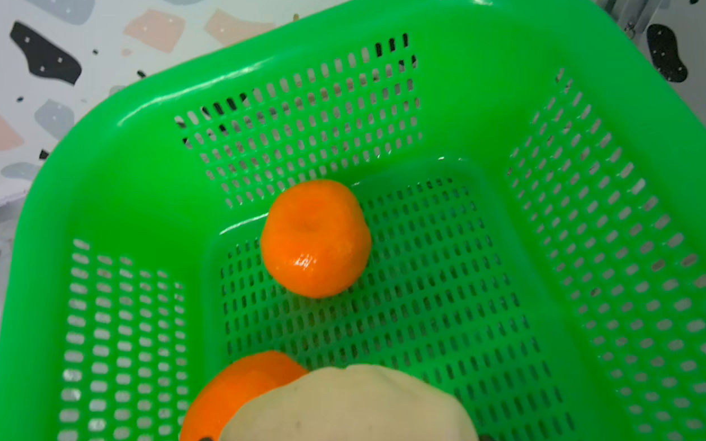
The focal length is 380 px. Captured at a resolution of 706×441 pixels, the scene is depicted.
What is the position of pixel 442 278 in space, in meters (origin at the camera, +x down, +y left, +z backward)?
(0.032, -0.052, -0.221)

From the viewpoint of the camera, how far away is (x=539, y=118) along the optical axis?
18.9 cm

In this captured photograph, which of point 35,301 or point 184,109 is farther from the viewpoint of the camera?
point 184,109

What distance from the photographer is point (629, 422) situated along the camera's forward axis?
0.545 ft

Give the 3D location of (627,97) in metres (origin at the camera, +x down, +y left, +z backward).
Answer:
(-0.042, -0.102, -0.145)

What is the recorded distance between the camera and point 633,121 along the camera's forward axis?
0.466 ft

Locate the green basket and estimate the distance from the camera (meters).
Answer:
(457,5), 0.186 meters

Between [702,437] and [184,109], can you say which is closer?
[702,437]

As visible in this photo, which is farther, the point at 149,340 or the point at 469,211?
the point at 469,211

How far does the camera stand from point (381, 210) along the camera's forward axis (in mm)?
244

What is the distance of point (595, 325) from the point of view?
179mm

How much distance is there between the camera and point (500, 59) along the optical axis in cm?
19.3

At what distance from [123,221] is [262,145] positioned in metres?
0.083

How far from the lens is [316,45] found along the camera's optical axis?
188 millimetres

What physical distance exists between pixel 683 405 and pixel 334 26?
0.683 feet

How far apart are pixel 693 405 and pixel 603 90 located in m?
0.115

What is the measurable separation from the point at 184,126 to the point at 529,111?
0.177 metres

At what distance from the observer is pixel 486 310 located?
20.7 cm
